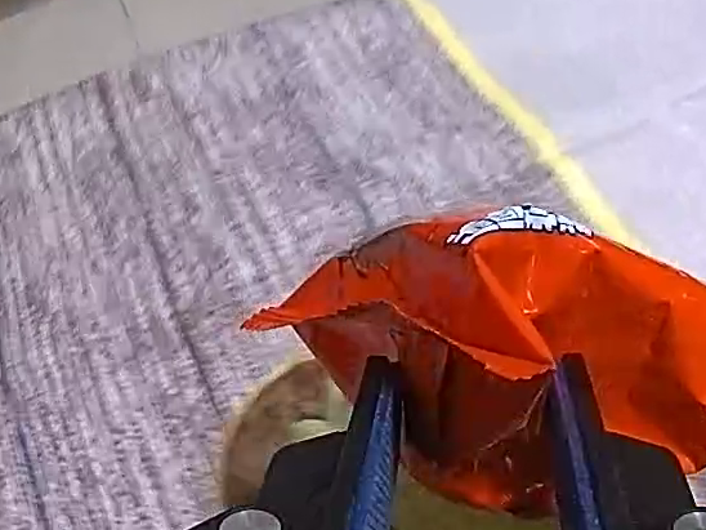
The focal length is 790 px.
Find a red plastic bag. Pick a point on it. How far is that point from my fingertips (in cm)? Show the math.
Where the fingertips would meet: pixel (466, 392), depth ~ 13.1 cm
Red plastic bag: pixel (473, 306), depth ~ 11.8 cm
Ahead = object depth - fingertip depth = 11.8 - 13.1 = -1.3 cm
Right of the fingertips ~ 0.1 cm
Down from the fingertips ~ -1.7 cm
Total distance = sqrt(ahead**2 + right**2 + down**2) = sqrt((-1.3)**2 + 0.1**2 + (-1.7)**2) = 2.1 cm
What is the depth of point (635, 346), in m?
0.121
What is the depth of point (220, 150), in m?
0.352
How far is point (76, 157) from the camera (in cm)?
34.7
